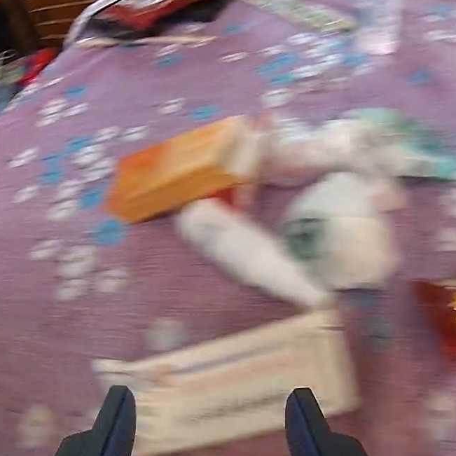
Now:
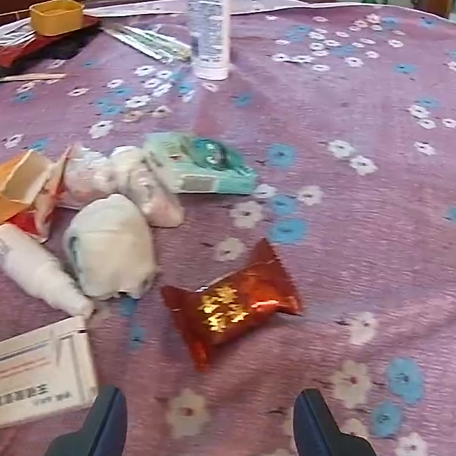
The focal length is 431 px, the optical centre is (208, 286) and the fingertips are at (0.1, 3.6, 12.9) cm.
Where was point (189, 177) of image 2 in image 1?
[411, 159]
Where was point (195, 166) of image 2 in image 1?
[413, 148]
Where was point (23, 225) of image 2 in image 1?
[232, 202]
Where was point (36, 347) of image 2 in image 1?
[272, 345]
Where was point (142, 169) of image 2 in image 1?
[361, 146]
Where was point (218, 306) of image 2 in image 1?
out of view
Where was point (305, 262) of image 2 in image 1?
out of view
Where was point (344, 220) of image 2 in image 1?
out of view
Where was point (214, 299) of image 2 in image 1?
out of view
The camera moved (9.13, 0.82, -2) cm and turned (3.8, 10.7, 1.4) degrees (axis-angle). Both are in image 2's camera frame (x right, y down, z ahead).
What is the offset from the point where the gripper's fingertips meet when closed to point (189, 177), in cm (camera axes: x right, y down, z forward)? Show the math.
In image 1: (411, 159)
Lens distortion: too large to triangulate
Depth ≈ 27.8 cm
Right of the camera ≈ -1.3 cm
Down from the camera ≈ -7.2 cm
Offset = (right, down, depth) − fingertips = (-1.3, -7.2, 27.8) − (0.1, 3.6, 12.9) = (-1.4, -10.8, 14.9) cm
Would closing now pinch that exact spot? no
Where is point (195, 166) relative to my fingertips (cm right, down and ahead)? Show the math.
In image 1: (413, 148)
Lens distortion: too large to triangulate
Depth ≈ 28.9 cm
Right of the camera ≈ -0.9 cm
Down from the camera ≈ -8.3 cm
Offset = (right, down, depth) − fingertips = (-0.9, -8.3, 28.9) − (0.1, 3.6, 12.9) = (-1.0, -11.9, 16.0) cm
Would closing now pinch that exact spot? no
